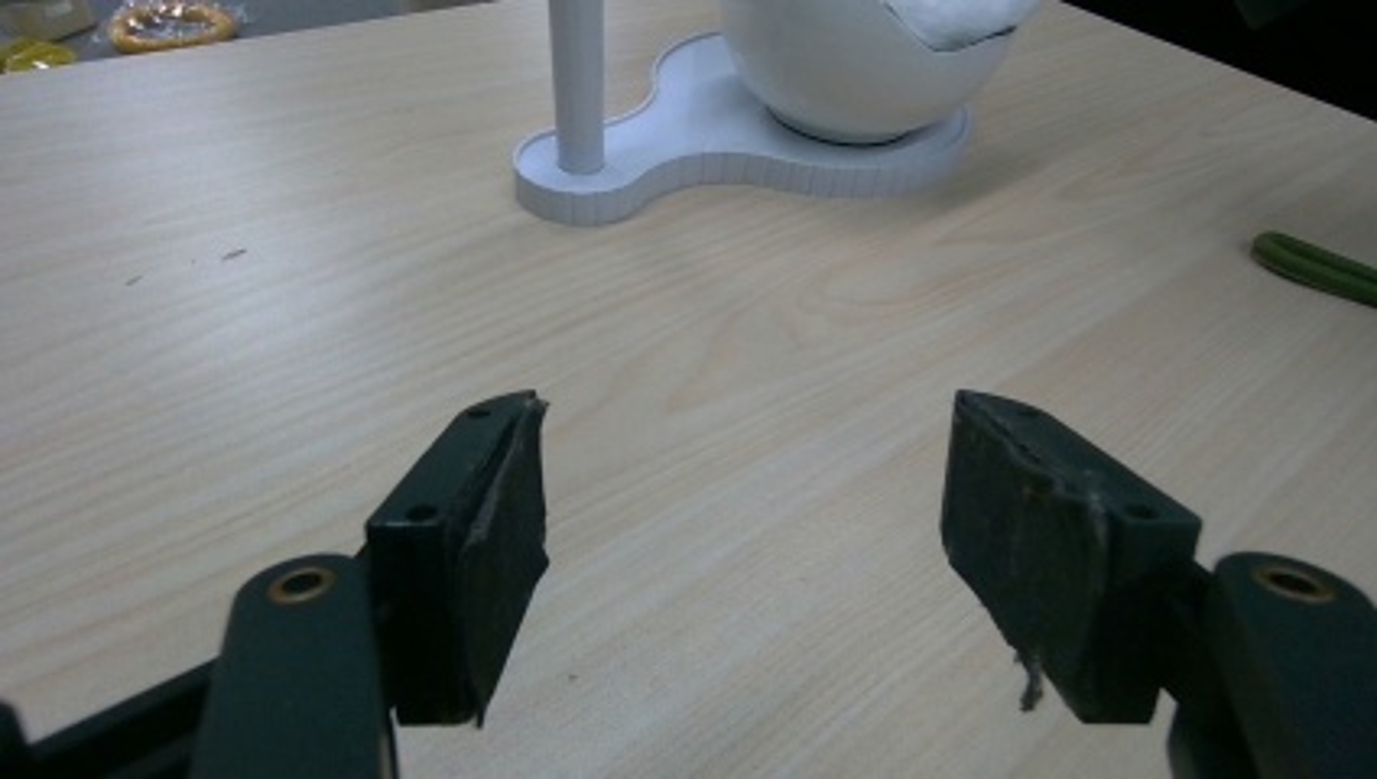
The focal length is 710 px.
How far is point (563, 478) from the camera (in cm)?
20.8
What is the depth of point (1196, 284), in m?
0.31
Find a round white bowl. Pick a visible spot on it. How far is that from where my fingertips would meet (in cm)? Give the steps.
Where the fingertips would meet: at (748, 436), depth ≈ 11.4 cm
Round white bowl: at (852, 82), depth ≈ 28.8 cm
Forward = object depth - fingertip depth = 28.8 - 11.4 = 17.4 cm
Right of the fingertips ≈ 5.8 cm
Down from the fingertips ≈ -13.4 cm
Straight-line distance = √(forward² + right² + down²) = √(17.4² + 5.8² + (-13.4)²) = 22.7 cm
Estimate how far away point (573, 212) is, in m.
0.29
